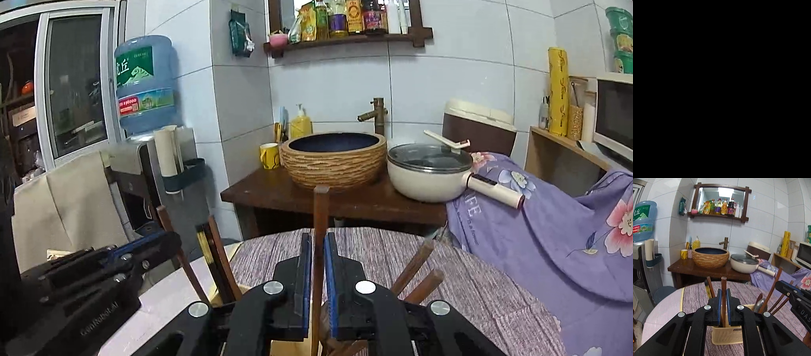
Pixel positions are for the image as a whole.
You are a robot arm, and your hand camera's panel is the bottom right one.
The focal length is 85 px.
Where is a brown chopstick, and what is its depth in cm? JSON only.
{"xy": [724, 286], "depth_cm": 11.7}
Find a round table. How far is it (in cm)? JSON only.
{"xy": [696, 295], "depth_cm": 42.8}
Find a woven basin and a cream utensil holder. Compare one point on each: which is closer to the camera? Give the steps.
Woven basin: at (710, 257), depth ≈ 69.9 cm
Cream utensil holder: at (728, 336), depth ≈ 17.3 cm
Comparison: 17.3 < 69.9
Answer: cream utensil holder
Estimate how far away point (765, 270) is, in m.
0.69
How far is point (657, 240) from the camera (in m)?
0.64
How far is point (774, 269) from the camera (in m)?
0.72
